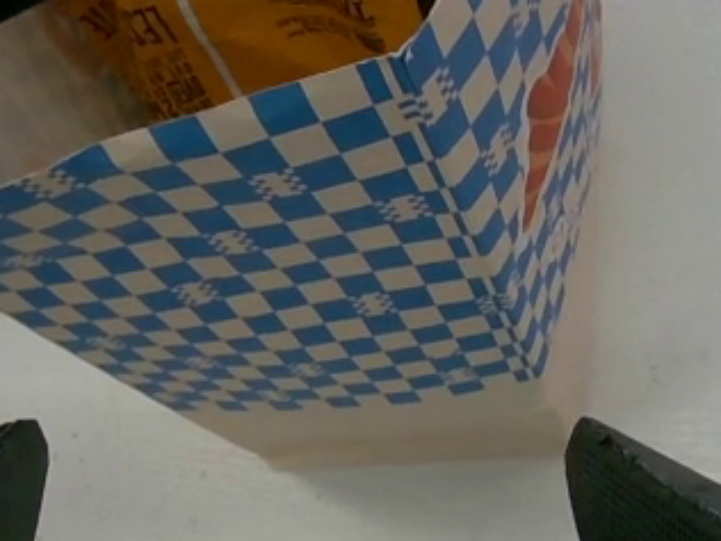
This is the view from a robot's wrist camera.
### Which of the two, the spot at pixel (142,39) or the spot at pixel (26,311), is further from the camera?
The spot at pixel (142,39).

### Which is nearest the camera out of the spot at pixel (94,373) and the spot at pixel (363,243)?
The spot at pixel (363,243).

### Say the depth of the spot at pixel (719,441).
38.1 cm.

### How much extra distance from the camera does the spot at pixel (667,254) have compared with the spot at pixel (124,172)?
22.1 cm.

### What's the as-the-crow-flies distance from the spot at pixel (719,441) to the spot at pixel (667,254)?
9.0 cm.

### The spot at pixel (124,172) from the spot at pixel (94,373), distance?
32.4 cm.

